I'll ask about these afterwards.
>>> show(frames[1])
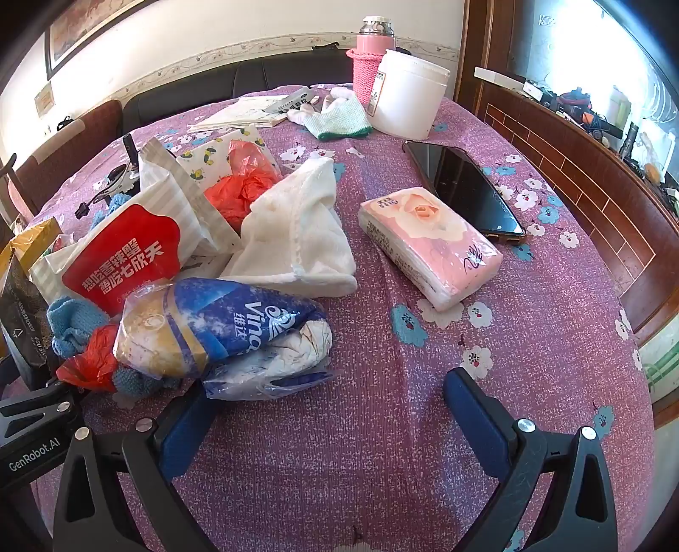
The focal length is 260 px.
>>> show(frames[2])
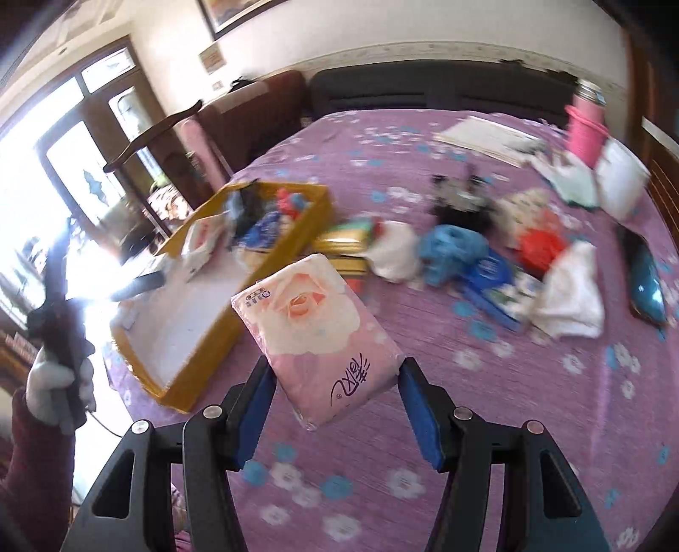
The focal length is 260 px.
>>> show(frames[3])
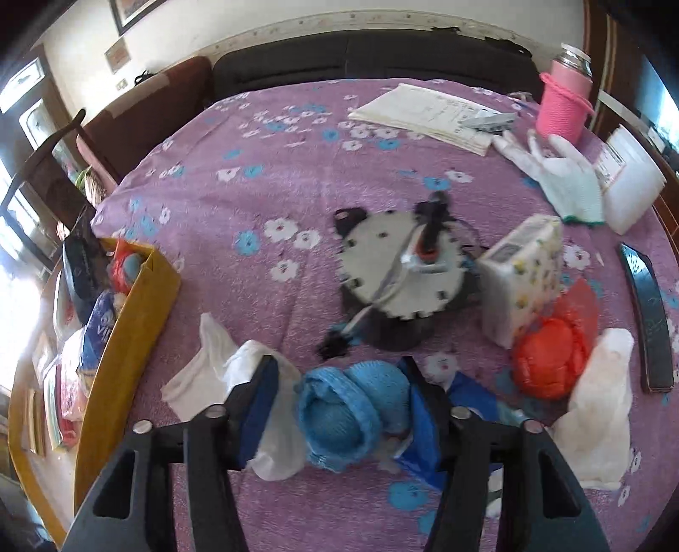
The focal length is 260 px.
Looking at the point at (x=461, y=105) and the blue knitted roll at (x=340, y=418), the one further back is the point at (x=461, y=105).
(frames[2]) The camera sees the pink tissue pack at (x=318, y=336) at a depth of 4.3 inches.
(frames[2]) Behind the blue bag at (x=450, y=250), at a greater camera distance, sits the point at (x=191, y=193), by 24.2 inches.
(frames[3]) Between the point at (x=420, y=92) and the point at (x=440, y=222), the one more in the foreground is the point at (x=440, y=222).
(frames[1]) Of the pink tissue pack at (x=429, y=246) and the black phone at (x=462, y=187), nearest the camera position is the pink tissue pack.
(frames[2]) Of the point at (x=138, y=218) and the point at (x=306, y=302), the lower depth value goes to the point at (x=306, y=302).
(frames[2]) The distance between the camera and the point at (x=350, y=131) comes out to 21.3 inches.
